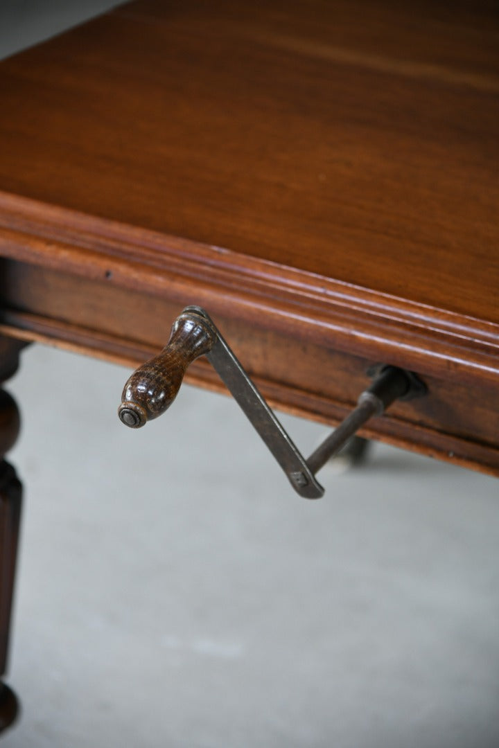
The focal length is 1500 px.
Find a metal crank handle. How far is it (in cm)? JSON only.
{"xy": [246, 394], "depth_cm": 95.0}
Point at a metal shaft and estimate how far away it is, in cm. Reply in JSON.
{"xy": [342, 435], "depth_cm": 99.5}
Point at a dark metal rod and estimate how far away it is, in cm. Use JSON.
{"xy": [363, 413], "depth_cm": 101.8}
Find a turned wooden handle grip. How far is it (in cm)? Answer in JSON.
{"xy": [165, 372], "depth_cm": 89.0}
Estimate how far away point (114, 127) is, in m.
1.211
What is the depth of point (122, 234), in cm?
105.2
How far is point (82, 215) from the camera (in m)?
1.062
